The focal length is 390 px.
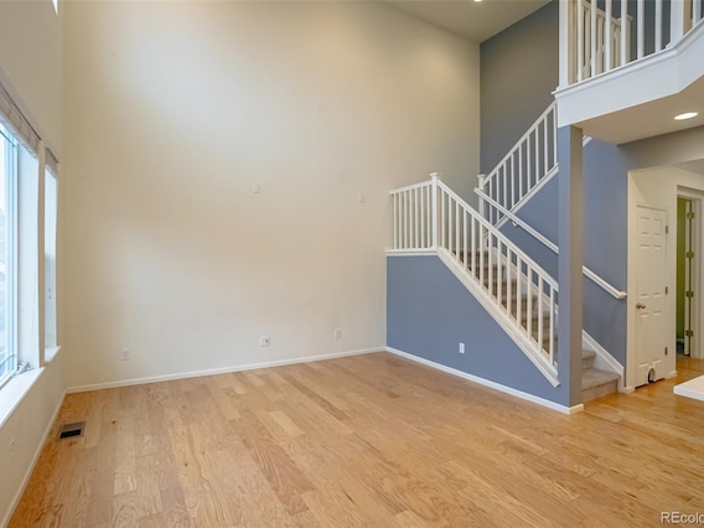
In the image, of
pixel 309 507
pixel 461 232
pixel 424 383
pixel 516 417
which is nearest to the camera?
pixel 309 507

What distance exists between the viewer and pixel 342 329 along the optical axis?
17.3 ft

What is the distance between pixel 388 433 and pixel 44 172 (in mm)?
3224

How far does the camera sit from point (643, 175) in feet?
13.3

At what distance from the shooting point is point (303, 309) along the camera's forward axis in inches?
196

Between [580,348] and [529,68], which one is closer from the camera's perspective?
[580,348]

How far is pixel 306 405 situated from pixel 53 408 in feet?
6.87

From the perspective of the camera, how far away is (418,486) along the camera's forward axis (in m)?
2.26

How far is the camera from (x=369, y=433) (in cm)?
296

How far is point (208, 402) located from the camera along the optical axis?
3.58 m

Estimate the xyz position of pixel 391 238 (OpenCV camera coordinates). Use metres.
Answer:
(0.56, -0.37, 5.63)

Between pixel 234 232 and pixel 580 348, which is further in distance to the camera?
pixel 234 232

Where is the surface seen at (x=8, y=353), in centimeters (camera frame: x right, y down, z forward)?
(-229, 60, 254)

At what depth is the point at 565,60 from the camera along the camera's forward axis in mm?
3398

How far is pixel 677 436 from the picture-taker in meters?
2.90

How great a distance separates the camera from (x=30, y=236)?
8.70ft

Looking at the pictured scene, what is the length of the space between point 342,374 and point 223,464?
205 centimetres

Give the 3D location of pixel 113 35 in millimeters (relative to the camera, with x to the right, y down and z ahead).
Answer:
(-2458, -2354, 3951)

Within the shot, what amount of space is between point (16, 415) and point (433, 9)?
664cm

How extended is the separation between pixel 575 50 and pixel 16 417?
4876 millimetres

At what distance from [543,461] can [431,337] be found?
227 cm

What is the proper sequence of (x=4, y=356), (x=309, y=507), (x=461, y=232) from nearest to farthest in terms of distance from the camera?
(x=309, y=507), (x=4, y=356), (x=461, y=232)

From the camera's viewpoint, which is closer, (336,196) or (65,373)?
(65,373)
